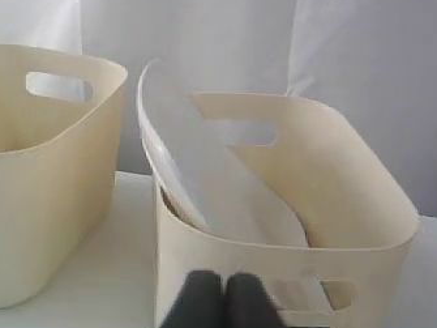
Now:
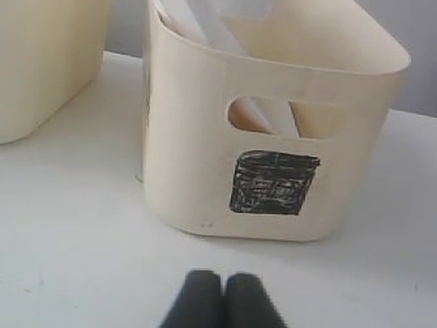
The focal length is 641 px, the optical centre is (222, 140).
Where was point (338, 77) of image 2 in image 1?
[345, 255]
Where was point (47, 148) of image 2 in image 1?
[60, 301]
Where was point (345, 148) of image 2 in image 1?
[359, 316]
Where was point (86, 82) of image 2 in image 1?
[98, 215]
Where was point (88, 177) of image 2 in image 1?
out of view
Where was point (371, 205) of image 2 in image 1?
out of view
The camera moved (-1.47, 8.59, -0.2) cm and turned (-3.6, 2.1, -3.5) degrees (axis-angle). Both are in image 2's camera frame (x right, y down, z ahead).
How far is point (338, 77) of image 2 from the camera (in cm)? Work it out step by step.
Same point in image 1: (345, 255)
Lens distortion: small
Corrected for the turn = (345, 255) rotated by (3.6, -2.1, 3.5) degrees = (314, 220)
Shift in y = 220 − 77 = 143 px
Pixels from centre = 220 − 140 = 80 px
Depth = (focal length × move down − pixels from centre × move ahead) ÷ shift = (641 × 8.59 − 80 × (-0.2)) ÷ 143 = (5506.19 − (-16)) ÷ 143 = 5522.19 ÷ 143 = 38.6 cm
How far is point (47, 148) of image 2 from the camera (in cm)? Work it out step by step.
Same point in image 1: (60, 301)
Lens distortion: small
Corrected for the turn = (60, 301) rotated by (3.6, -2.1, 3.5) degrees = (29, 249)
Shift in y = 249 − 148 = 101 px
Pixels from centre = 249 − 140 = 109 px
Depth = (focal length × move down − pixels from centre × move ahead) ÷ shift = (641 × 8.59 − 109 × (-0.2)) ÷ 101 = (5506.19 − (-21.8)) ÷ 101 = 5527.99 ÷ 101 = 54.7 cm
